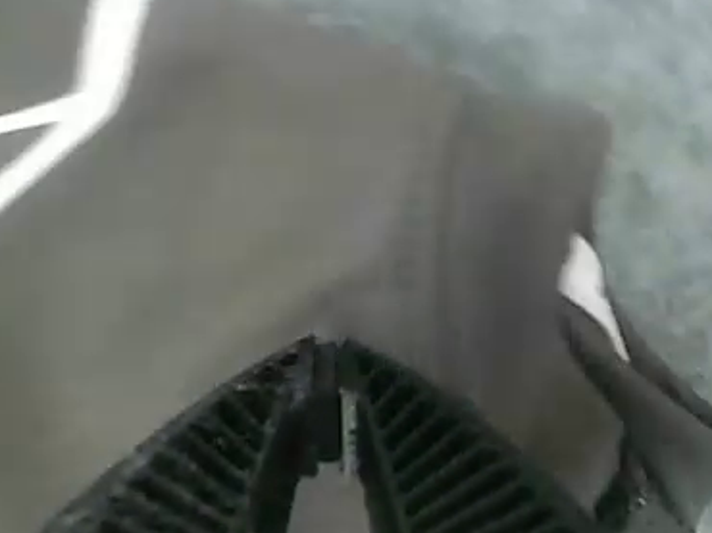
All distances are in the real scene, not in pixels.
How far does point 258,0 sit from point 127,530?
Just about 7.8 cm.
Please tell me the depth of the dark shirt at pixel 229,224 as seen from the camera.
Close to 14.1 cm.
How far off is point 258,0 from whoever took this picture?
The camera is 13.1 cm from point 258,0.
Work out how far the dark shirt at pixel 229,224 is from point 651,168.
~6.8 cm
distance from camera to point 522,291?
It's roughly 14.1 cm from the lens.
depth from camera for point 306,27
It's 13.0 cm away.
Can you measure point 324,385 to point 522,291?
I'd say 3.7 cm.
What's farther from the viewpoint: point 93,385 or point 324,385?
Point 93,385 lies farther out.
